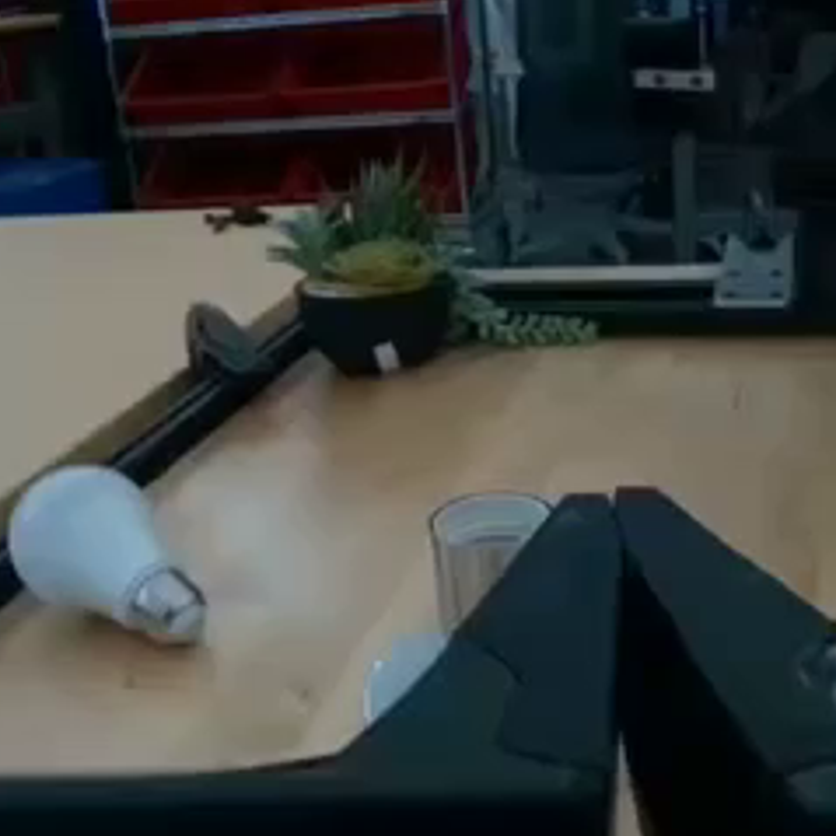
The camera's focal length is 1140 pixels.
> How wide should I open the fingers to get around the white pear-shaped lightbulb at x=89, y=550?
Something like 7.3 cm.
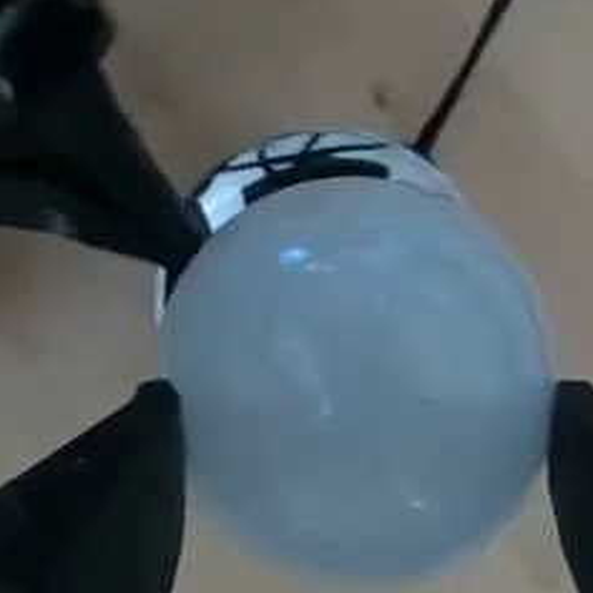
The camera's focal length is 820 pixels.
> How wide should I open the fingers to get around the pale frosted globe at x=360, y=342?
Something like 4.8 cm.
